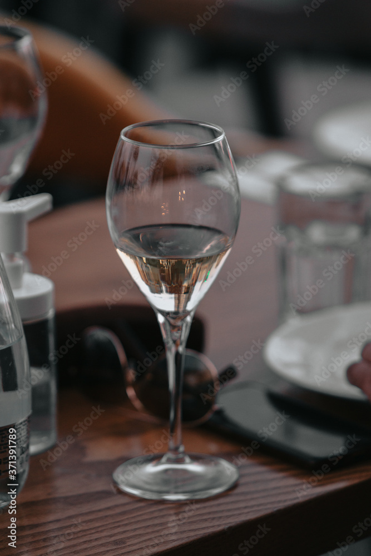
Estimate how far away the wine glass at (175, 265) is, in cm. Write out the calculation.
Opposite edges: (173, 119), (173, 499)
Actual size ≈ 21.1 cm
Size in the image = 499 − 119 = 380 px
Focal length ≈ 2210 px
Distance from the camera = focal length × actual size / size in the image = 2210 × 21.1 / 380 = 122.7 cm
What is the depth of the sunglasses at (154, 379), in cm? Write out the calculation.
Opposite edges: (82, 336), (235, 376)
Actual size ≈ 9.7 cm
Size in the image = √((235 − 82)² + (376 − 336)²) = 158 px
Distance from the camera = focal length × actual size / size in the image = 2210 × 9.7 / 158 = 135.7 cm
